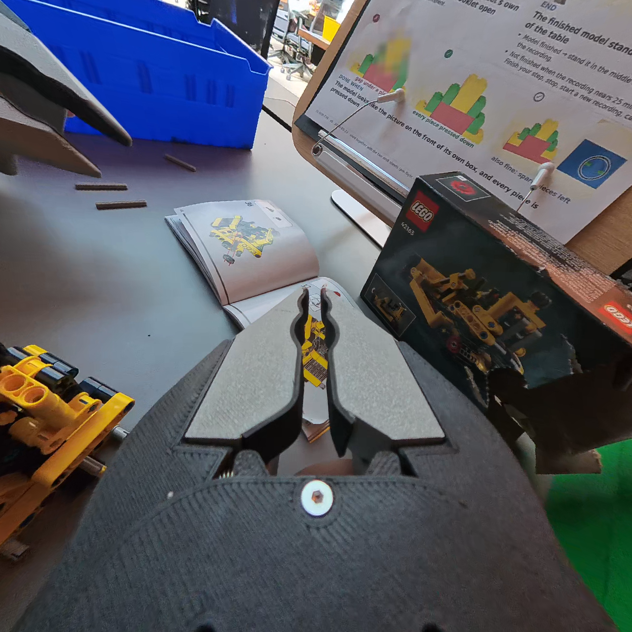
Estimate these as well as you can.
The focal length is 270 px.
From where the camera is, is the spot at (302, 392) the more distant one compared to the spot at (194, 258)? No.
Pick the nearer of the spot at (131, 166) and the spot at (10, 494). The spot at (10, 494).
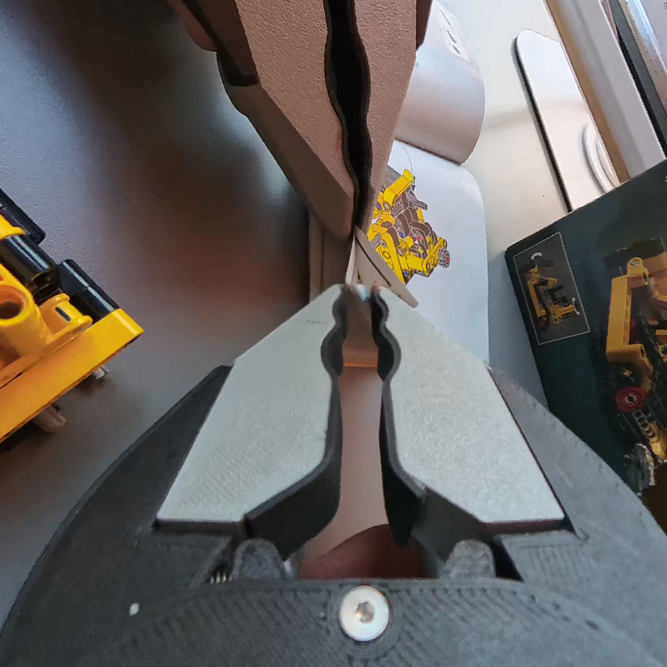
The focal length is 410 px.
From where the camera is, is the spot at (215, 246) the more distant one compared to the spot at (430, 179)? No.
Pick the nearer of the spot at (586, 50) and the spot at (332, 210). The spot at (332, 210).
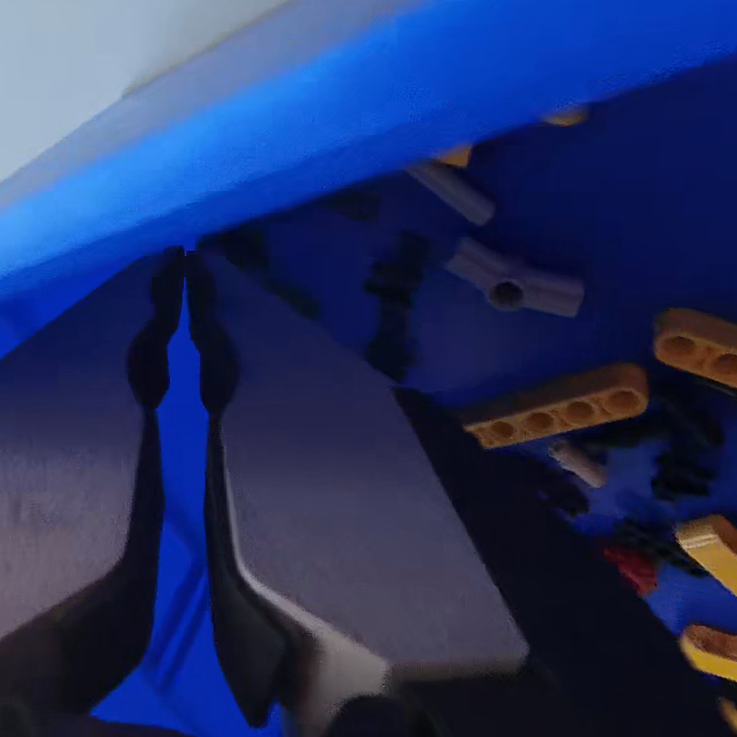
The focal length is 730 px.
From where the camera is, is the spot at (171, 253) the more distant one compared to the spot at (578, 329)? No.
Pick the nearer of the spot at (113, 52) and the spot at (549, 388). The spot at (113, 52).
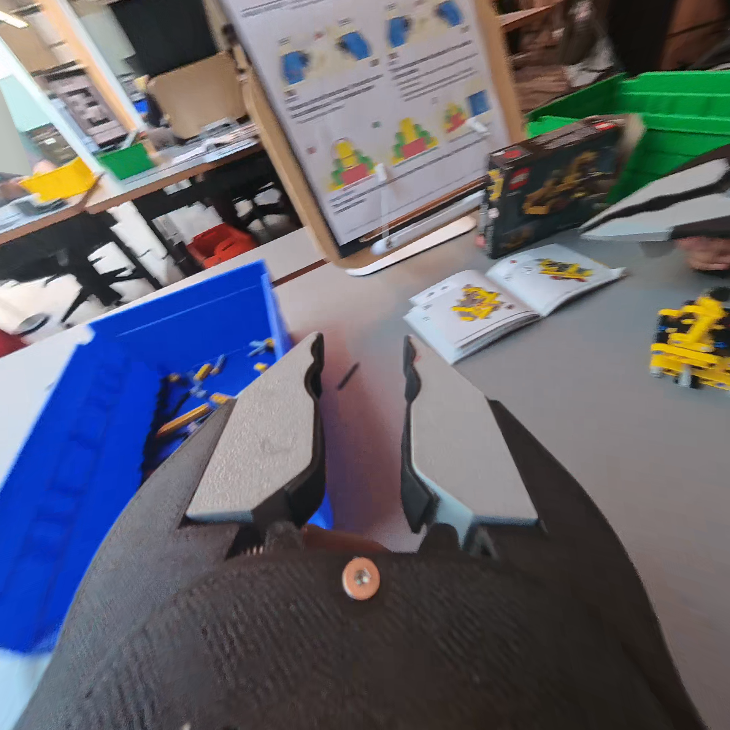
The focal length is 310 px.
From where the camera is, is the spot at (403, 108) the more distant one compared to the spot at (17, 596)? Yes.
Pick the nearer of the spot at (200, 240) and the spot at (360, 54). The spot at (360, 54).
